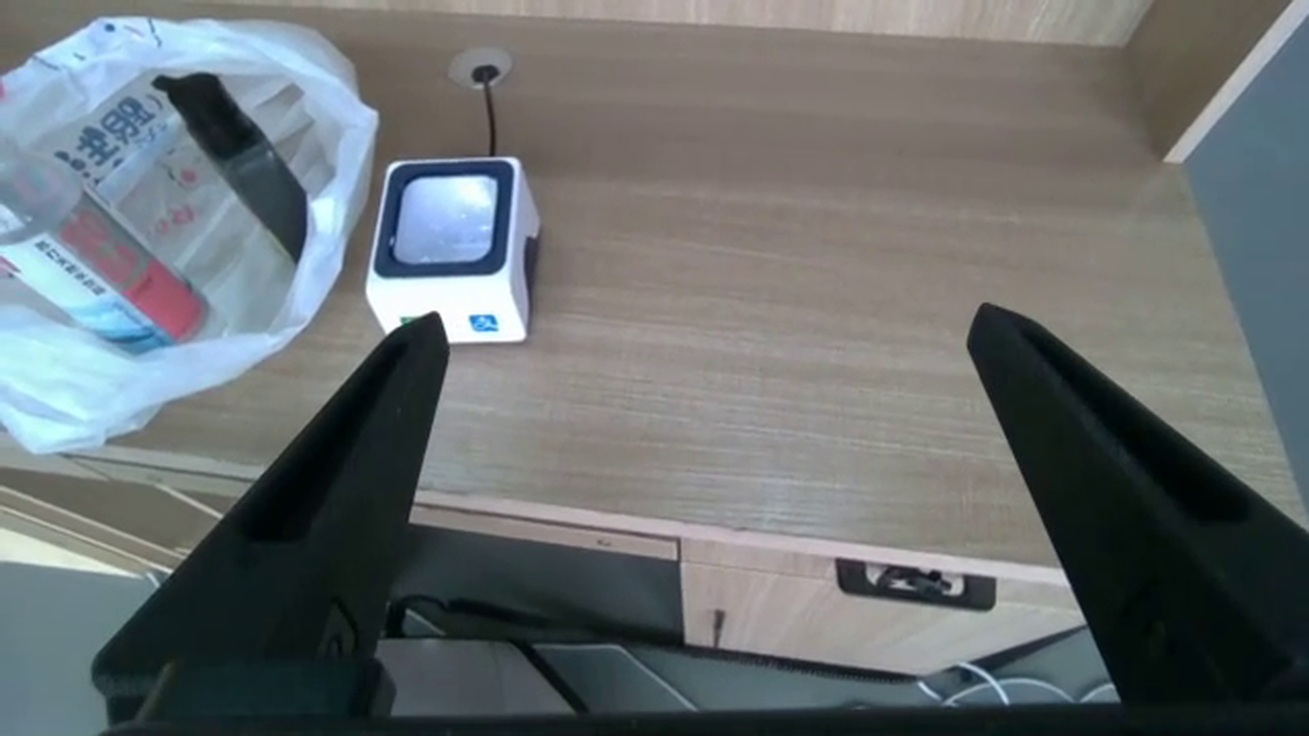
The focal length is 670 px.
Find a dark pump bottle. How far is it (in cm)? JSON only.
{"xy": [226, 131], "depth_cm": 41.6}
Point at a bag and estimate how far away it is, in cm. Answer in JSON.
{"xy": [88, 115], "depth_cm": 50.2}
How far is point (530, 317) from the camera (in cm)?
47.4
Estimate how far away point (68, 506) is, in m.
0.86
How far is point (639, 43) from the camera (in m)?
0.62
